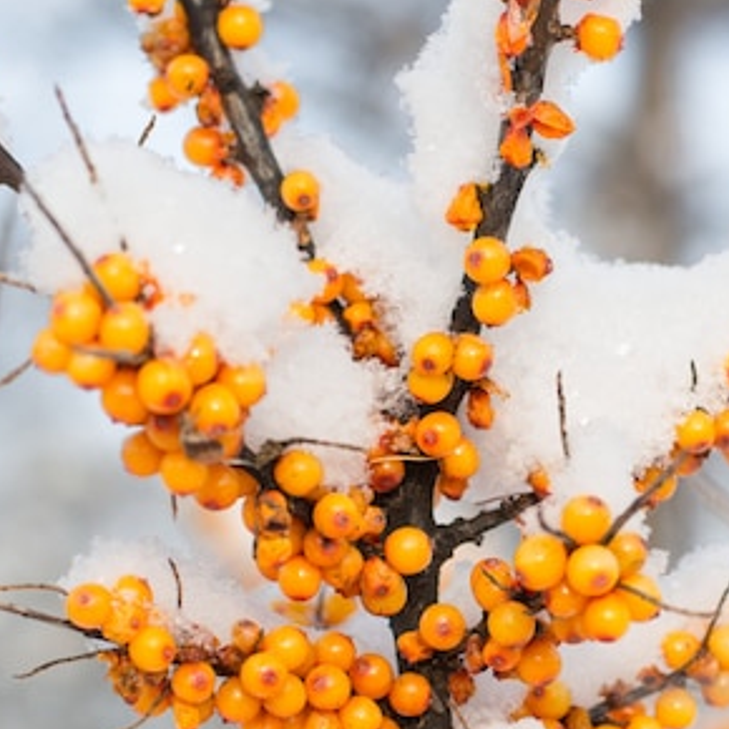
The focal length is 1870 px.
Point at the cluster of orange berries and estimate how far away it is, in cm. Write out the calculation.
Pixel: (247, 674)
Edges: (66, 617), (421, 712)
Apparent span = √((421 − 66)² + (712 − 617)²) = 367 px
Physical span ≈ 5.7 cm
Depth = focal length × physical span ÷ apparent span = 1870 × 5.7 ÷ 367 = 29.0 cm
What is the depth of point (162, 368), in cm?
26.0
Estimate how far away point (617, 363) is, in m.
0.311
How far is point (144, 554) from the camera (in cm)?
30.6
